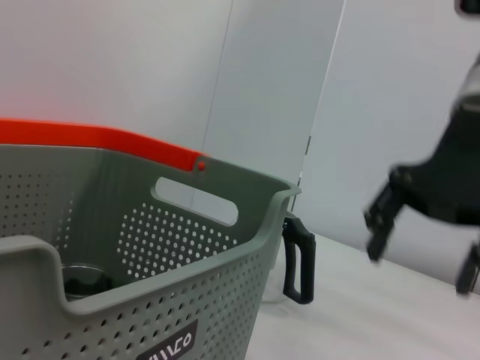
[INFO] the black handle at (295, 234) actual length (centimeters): 10.9
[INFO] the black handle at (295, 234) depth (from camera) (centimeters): 58.3
